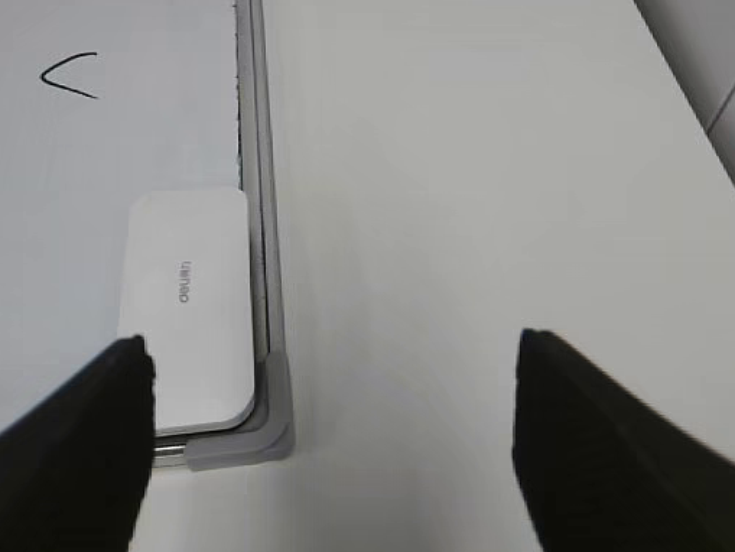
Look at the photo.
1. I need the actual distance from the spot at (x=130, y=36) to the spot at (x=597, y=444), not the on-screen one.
17.9 inches
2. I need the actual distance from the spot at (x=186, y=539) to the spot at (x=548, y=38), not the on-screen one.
15.0 inches
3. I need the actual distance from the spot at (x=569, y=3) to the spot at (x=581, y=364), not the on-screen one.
18.1 inches
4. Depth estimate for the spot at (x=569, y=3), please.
19.8 inches
